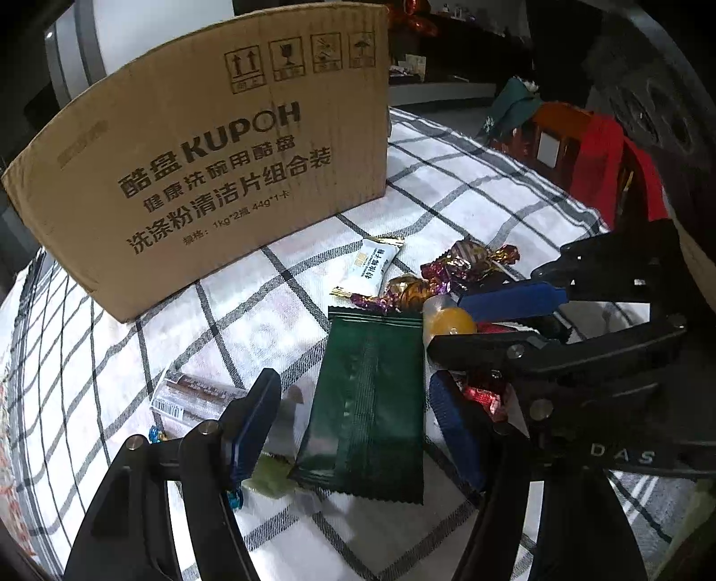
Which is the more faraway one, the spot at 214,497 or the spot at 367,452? the spot at 367,452
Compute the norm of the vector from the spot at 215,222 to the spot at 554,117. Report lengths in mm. 544mm
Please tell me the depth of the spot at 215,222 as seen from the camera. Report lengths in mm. 144mm
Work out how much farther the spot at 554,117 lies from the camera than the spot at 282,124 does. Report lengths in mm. 184mm
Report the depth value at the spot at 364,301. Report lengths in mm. 136mm
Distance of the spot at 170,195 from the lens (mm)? 113mm
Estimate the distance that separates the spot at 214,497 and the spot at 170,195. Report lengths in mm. 139mm
